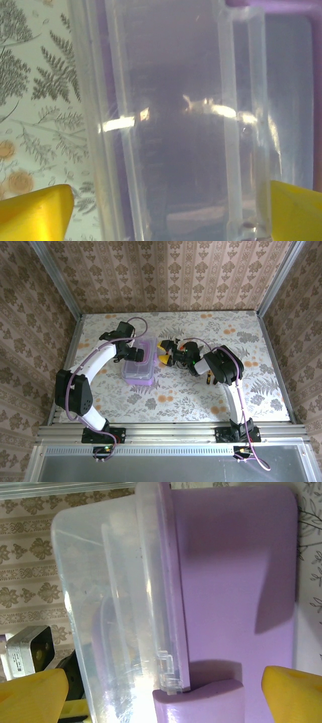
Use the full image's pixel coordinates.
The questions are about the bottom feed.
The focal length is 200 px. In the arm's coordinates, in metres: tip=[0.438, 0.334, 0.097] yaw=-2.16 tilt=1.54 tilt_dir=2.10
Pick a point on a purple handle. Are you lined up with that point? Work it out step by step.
Purple handle: at (201, 703)
Spot straight below the gripper: (186, 675)
Error right in the picture ≈ 0.013 m
Error up in the picture ≈ 0.003 m
Picture right, in the arm's axes = (cos(yaw), sin(yaw)) = (cos(-2.16), sin(-2.16)) = (-0.556, -0.831)
Picture up, in the arm's axes = (-sin(yaw), cos(yaw)) = (0.831, -0.556)
Move = error right × picture right + error up × picture up = 0.013 × (-0.556, -0.831) + 0.003 × (0.831, -0.556) = (-0.005, -0.012) m
Target = tip + move = (0.438, 0.334) + (-0.005, -0.012) = (0.433, 0.322) m
Length of the move = √((-0.005)² + (-0.012)²) = 0.013 m
Lined up (within 0.02 m)? 0.013 < 0.02, so yes
